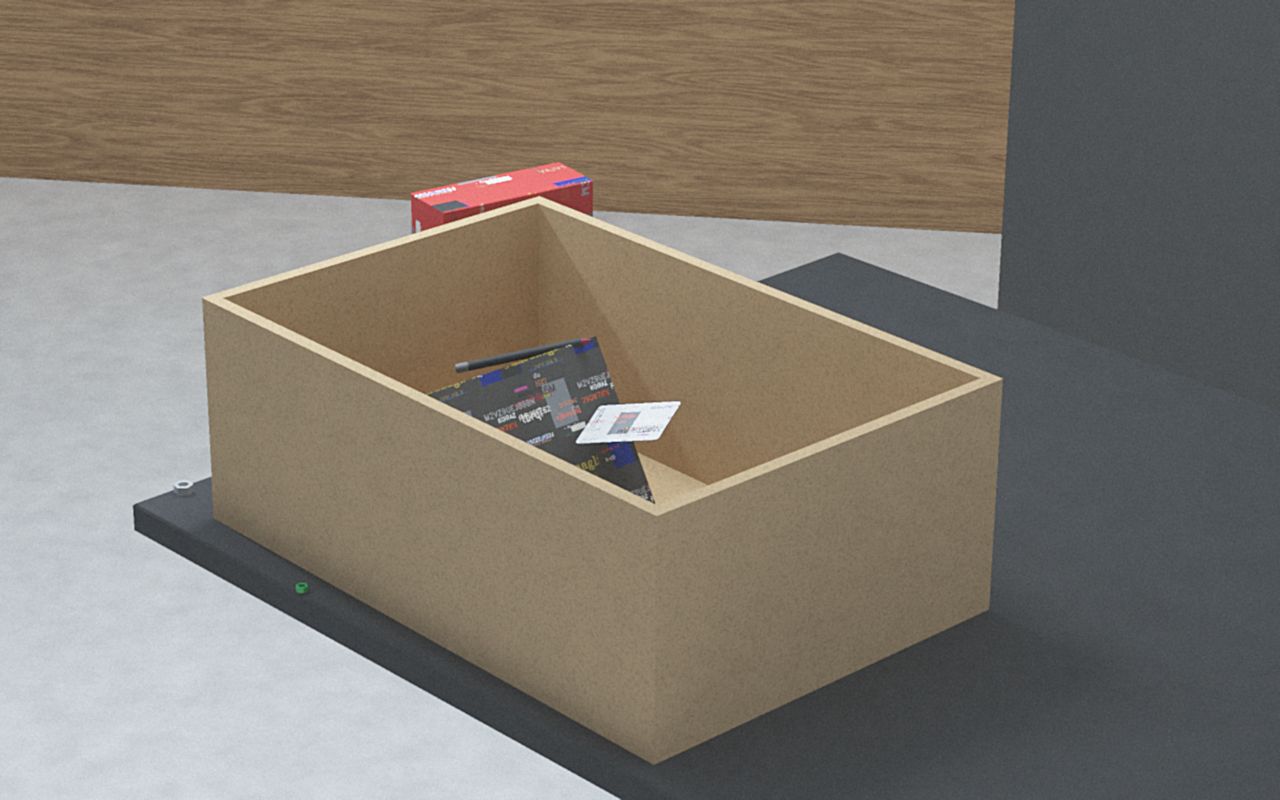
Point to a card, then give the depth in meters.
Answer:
(628, 422), 2.761 meters

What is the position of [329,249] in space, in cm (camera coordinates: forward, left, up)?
(573.7, 57.5, 27.9)

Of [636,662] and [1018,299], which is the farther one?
[1018,299]

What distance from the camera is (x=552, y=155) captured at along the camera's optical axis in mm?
5902

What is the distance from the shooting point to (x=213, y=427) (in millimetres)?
2826

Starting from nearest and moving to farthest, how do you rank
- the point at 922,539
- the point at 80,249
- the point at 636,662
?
the point at 636,662 < the point at 922,539 < the point at 80,249

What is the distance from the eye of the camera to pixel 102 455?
4900mm

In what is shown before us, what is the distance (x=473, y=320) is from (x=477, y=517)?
0.480 meters

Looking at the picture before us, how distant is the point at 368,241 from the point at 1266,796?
3.546m

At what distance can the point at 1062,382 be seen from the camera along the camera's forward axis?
3173mm

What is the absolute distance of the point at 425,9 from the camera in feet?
19.099

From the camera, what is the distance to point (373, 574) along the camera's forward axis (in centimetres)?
269.4

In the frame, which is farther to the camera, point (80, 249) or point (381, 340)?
point (80, 249)

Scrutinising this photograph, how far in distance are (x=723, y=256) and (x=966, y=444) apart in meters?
3.118

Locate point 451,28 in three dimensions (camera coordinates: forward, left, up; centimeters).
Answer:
(582.9, 35.5, 69.9)

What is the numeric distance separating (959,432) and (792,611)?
220 mm

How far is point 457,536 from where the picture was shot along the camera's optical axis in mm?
2583

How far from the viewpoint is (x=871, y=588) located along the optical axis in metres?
2.589
